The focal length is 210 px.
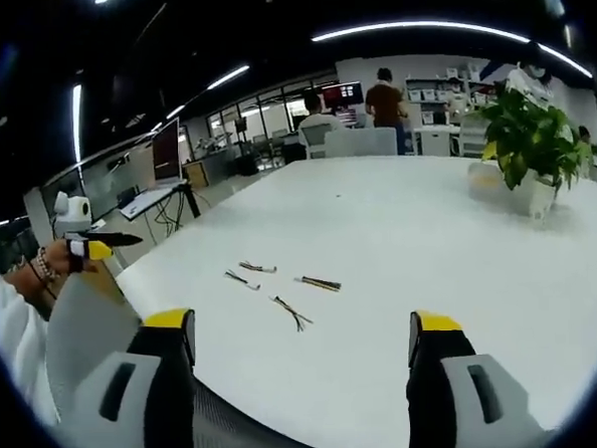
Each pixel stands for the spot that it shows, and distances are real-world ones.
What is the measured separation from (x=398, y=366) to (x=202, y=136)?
6.575 m

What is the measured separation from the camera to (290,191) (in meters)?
0.800

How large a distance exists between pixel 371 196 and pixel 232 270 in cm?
44.1

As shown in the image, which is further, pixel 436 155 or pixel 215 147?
pixel 215 147

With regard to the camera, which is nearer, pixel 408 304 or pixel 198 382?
pixel 198 382

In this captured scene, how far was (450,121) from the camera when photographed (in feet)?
10.510

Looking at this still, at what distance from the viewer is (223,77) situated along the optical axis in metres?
3.764

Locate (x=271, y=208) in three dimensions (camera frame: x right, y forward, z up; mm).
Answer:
(-86, 684, 50)

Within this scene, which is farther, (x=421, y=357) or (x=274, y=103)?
(x=274, y=103)

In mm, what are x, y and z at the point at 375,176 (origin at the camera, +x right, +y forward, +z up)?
(297, 772, 184)

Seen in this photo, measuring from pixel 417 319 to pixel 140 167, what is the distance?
6.170 m

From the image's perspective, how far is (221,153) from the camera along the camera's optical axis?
4773 millimetres

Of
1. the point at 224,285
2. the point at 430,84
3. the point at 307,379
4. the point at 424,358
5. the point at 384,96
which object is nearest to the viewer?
the point at 424,358

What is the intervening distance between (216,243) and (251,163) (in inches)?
183.06

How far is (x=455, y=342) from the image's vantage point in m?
0.065

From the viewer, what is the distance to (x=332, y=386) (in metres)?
0.184

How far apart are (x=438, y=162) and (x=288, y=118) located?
199.98 inches

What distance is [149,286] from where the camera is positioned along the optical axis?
41.3 centimetres

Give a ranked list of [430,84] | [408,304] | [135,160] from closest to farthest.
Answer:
[408,304] < [430,84] < [135,160]

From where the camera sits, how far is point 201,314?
0.318 m

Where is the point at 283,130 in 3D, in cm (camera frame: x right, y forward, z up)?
(-38.0, 521.6, 246.7)

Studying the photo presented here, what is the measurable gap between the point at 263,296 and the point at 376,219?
1.026 feet

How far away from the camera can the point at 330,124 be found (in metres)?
2.160
